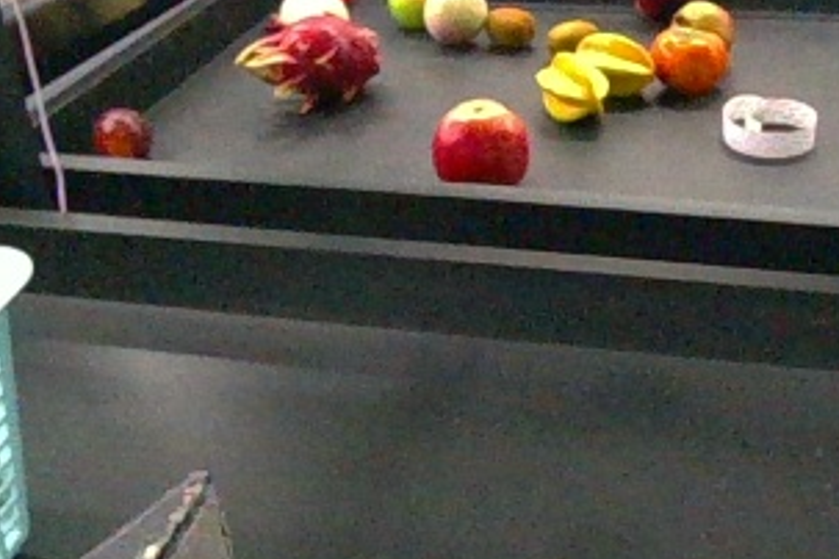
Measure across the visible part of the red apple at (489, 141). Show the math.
Actual span: about 8.9 cm
Opposite edges: (433, 141), (527, 141)
Span in the image = 527 - 433 = 94 px
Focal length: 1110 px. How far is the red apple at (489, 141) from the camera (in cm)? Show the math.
Distance from the camera = focal length * actual span / span in the image = 1110 * 8.9 / 94 = 105.1 cm
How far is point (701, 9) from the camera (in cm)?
131.5
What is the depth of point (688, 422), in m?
0.769
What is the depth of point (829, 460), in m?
0.734
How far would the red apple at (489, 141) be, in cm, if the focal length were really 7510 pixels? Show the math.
Distance from the camera = focal length * actual span / span in the image = 7510 * 8.9 / 94 = 711.1 cm
